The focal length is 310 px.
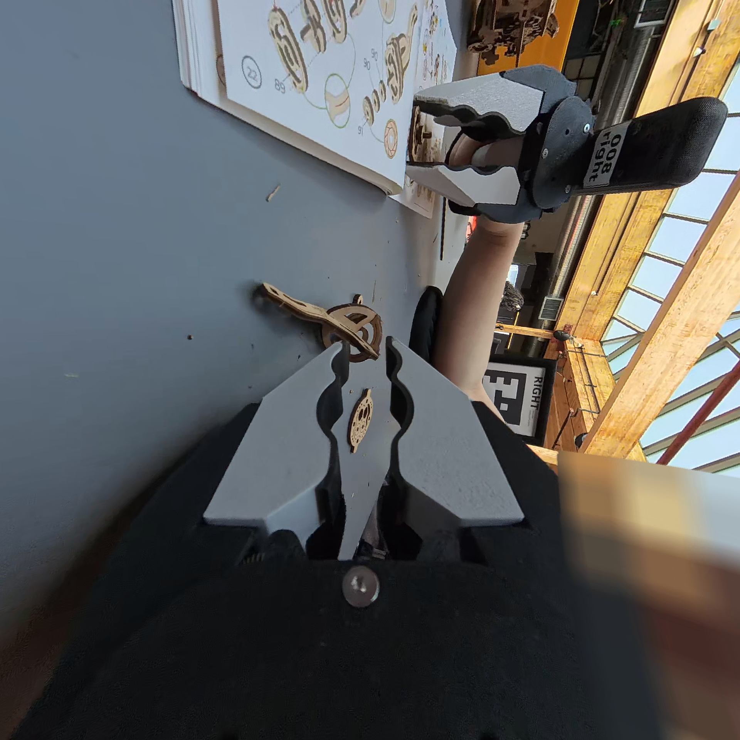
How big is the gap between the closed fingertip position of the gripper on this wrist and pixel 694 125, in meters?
0.228

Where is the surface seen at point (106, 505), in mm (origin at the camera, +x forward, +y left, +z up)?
(76, 64, -33)

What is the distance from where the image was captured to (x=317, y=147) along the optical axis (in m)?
0.120

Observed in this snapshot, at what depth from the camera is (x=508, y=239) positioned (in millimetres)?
340

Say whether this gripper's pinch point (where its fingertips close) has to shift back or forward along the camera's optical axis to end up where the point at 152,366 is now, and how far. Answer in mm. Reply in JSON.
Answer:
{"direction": "back", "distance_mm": 73}

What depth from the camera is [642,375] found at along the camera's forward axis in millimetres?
4154

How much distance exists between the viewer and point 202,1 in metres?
0.071

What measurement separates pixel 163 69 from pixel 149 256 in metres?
0.040

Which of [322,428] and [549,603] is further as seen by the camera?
[322,428]

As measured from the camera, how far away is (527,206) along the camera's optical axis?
0.839ft

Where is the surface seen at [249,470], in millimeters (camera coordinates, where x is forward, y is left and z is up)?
(74, 29, -24)

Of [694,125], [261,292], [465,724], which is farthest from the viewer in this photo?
[694,125]

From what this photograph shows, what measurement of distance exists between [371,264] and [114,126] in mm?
156

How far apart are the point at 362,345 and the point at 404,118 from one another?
0.387ft

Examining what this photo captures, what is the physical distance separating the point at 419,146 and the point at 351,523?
0.323m

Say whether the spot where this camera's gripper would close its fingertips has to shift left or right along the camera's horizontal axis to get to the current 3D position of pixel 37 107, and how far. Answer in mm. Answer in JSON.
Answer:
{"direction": "left", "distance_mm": 55}

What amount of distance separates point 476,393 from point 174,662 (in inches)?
17.76

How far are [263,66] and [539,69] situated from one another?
0.224 meters

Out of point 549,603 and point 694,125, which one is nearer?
point 549,603

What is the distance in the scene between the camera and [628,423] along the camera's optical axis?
14.912 feet

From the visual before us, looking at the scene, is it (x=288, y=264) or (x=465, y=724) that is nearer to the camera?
(x=465, y=724)

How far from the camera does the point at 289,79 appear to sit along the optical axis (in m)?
0.094

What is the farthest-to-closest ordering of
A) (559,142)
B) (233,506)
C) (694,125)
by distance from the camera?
1. (559,142)
2. (694,125)
3. (233,506)

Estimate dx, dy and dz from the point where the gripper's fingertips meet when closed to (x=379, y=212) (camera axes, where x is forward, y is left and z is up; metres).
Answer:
(0.050, -0.007, 0.088)

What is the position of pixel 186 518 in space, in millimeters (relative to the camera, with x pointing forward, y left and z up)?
(64, 38, -31)

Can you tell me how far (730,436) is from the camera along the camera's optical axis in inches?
180.74

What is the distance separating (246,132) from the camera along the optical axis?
0.092 metres
